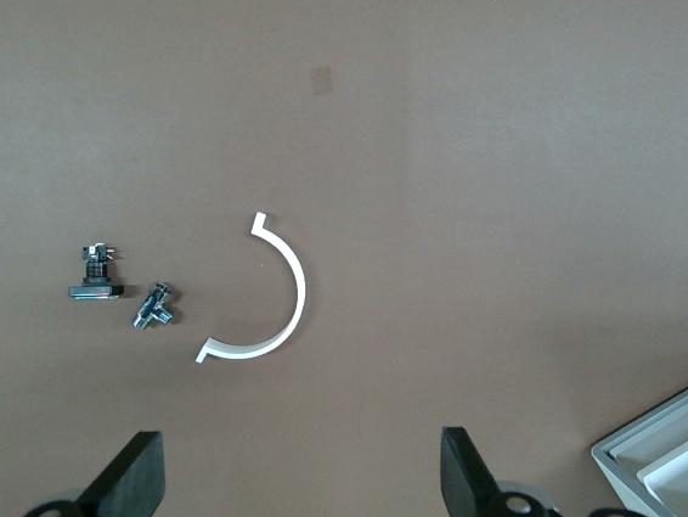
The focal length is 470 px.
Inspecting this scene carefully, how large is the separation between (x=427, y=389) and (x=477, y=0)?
1.517 feet

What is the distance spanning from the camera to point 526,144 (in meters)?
0.555

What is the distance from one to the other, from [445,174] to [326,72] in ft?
0.597

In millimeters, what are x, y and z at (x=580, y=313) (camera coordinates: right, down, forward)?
(290, 67, 582)

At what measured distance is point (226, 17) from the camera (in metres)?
0.532

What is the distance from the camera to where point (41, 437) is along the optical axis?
0.593 metres

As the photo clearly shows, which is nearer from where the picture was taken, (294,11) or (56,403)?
(294,11)

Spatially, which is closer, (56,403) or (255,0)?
(255,0)

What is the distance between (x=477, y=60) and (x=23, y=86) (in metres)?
0.527

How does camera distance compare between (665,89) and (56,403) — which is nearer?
(665,89)

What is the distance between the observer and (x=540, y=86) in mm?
547

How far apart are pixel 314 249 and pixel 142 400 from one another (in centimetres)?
29.2

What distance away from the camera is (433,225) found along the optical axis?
566 millimetres

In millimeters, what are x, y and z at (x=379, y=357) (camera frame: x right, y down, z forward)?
(44, 122, 586)

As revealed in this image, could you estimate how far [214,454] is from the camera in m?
0.600

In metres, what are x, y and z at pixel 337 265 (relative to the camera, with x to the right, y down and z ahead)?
(-0.008, 0.009, 0.571)

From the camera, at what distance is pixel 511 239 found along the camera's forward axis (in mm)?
569

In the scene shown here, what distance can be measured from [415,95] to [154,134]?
0.307 meters

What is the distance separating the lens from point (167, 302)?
0.574 metres

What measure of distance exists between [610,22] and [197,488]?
0.756 m

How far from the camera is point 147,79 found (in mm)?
540
